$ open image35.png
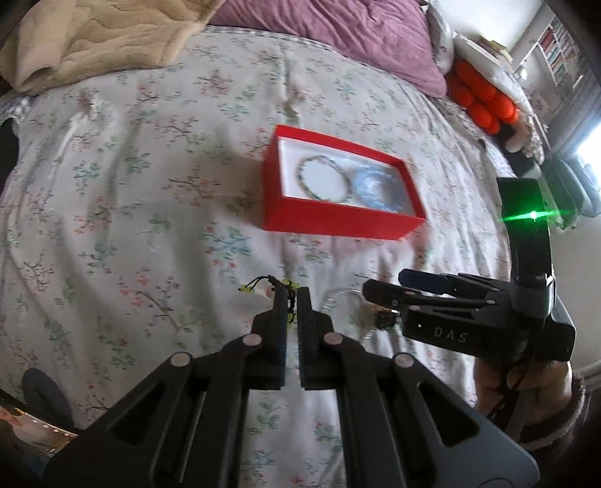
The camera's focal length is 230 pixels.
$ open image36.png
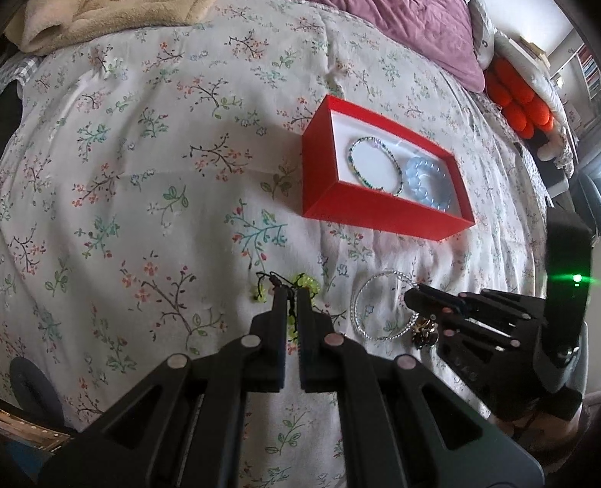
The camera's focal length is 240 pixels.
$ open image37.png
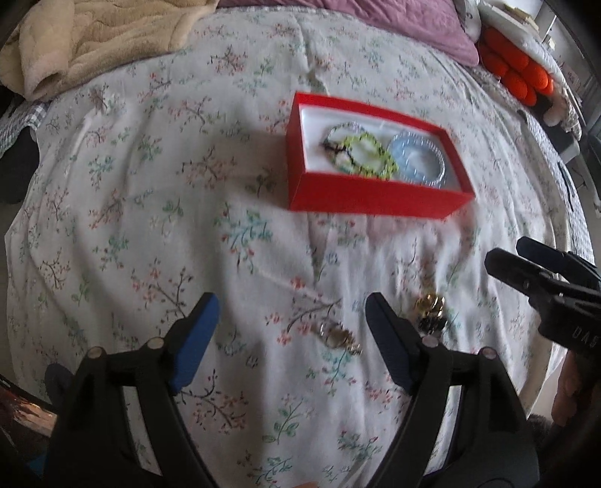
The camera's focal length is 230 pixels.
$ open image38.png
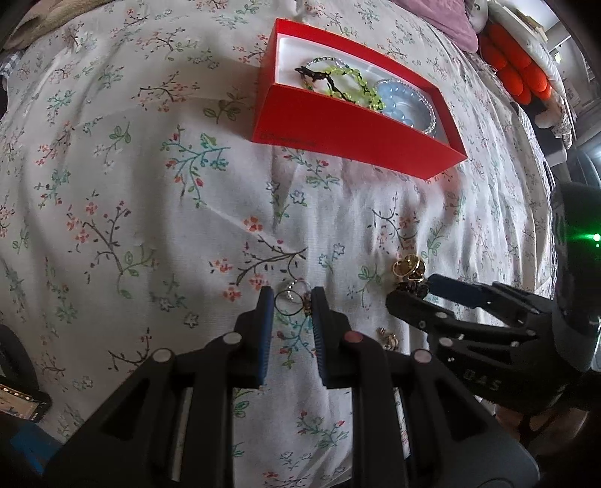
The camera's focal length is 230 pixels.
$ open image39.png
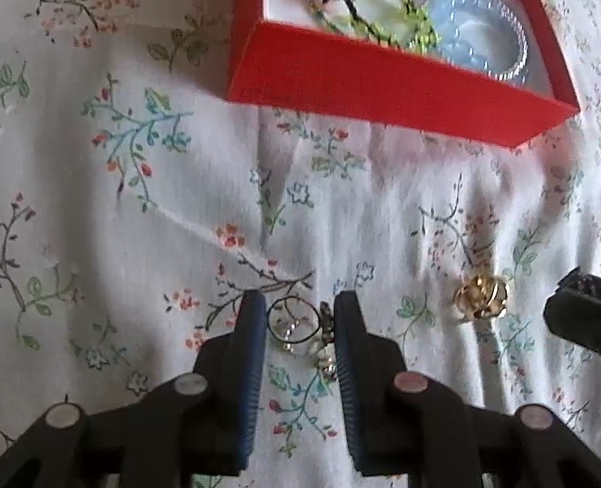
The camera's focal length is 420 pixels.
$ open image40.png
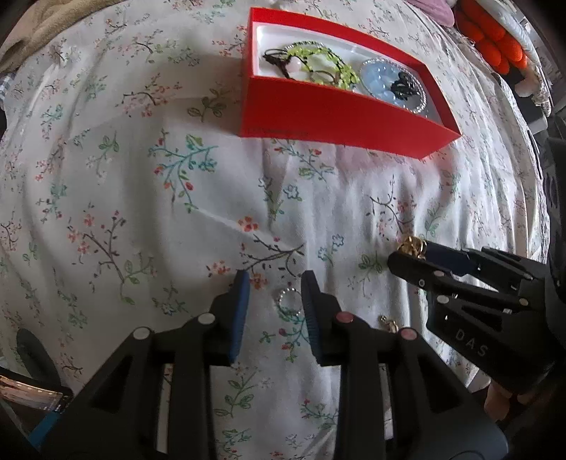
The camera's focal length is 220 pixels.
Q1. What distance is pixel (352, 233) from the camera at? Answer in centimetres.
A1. 14.5

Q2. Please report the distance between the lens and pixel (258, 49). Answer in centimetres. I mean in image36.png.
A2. 22.6

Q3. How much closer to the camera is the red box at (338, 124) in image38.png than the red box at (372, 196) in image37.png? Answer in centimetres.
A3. 3.9

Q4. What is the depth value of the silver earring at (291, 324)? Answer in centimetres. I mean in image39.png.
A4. 17.0

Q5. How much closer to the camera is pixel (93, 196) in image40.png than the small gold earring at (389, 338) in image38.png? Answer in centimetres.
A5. 4.0

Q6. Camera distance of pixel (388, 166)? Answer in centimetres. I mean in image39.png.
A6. 19.3

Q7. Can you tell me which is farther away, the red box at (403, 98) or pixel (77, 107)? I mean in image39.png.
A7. red box at (403, 98)

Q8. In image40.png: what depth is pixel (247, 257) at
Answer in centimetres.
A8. 12.8

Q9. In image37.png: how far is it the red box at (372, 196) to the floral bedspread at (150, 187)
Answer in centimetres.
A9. 19.7

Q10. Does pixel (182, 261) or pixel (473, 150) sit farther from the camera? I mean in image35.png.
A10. pixel (473, 150)

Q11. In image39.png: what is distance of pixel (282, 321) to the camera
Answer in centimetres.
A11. 16.9

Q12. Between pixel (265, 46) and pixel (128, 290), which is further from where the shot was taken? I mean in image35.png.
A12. pixel (265, 46)

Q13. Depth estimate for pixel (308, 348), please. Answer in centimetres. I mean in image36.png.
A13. 7.8

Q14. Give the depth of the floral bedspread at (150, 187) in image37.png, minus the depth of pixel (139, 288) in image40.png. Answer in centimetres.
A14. 7.4

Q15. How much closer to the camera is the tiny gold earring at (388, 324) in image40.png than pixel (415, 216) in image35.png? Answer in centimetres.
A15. 11.1

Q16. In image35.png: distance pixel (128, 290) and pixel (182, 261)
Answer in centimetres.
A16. 5.8

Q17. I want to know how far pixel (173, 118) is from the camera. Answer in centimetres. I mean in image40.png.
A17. 12.4

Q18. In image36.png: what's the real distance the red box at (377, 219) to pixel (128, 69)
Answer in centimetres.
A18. 35.7

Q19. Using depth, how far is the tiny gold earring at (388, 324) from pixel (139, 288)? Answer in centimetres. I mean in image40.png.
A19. 17.9

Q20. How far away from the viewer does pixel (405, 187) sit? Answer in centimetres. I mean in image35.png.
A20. 26.7

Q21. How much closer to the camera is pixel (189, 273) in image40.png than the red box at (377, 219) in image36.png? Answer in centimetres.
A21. 7.5

